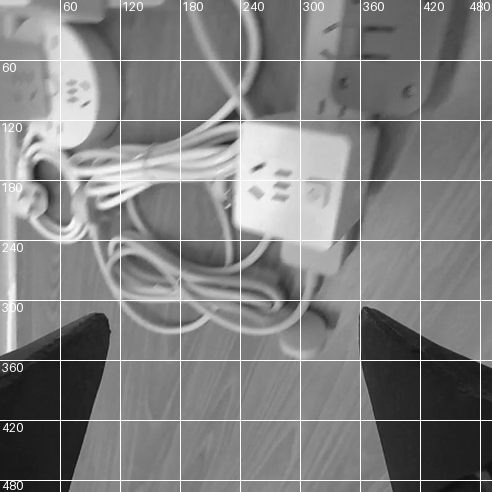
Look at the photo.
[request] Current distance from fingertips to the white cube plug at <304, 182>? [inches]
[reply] That's about 3.8 inches.
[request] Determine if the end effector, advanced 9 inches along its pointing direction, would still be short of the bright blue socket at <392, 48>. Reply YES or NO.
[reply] NO
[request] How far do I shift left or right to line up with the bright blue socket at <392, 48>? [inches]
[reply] Maybe 3.0 inches right.
